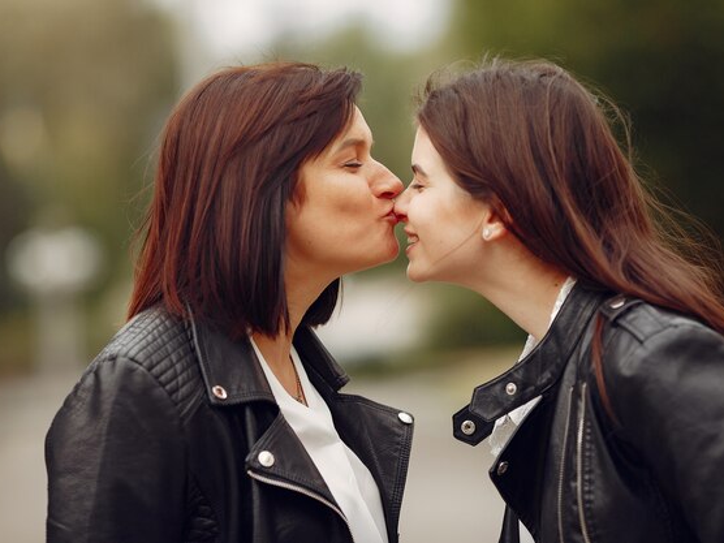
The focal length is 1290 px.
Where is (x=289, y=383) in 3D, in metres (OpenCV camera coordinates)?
(-0.18, 0.29, 3.29)

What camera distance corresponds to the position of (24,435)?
17.0 meters

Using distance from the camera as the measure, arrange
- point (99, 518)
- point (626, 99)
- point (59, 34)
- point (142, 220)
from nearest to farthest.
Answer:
point (99, 518), point (142, 220), point (626, 99), point (59, 34)

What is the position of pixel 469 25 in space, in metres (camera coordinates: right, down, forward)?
(1.44, -3.29, 17.19)

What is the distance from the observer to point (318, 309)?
3625mm

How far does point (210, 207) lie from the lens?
2.96m

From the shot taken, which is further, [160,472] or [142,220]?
[142,220]

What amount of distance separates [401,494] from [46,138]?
26.3 metres

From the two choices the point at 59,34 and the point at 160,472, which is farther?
the point at 59,34

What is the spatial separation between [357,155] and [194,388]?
0.85 metres

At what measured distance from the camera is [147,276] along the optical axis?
3.02m

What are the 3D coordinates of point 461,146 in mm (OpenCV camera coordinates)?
(237, -297, 3053)

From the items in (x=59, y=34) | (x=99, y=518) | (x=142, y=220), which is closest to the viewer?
(x=99, y=518)

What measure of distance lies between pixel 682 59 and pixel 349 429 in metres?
11.5

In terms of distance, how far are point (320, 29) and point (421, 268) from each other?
61.7 ft

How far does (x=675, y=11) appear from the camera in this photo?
560 inches

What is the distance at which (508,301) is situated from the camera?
10.1 feet

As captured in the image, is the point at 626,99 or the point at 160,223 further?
the point at 626,99

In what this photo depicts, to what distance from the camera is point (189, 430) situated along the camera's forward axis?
2716 millimetres

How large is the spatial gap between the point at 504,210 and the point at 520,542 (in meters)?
0.84

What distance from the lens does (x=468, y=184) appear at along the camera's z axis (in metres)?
3.05

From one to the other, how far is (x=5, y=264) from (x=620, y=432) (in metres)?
21.9

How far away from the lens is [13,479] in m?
12.8
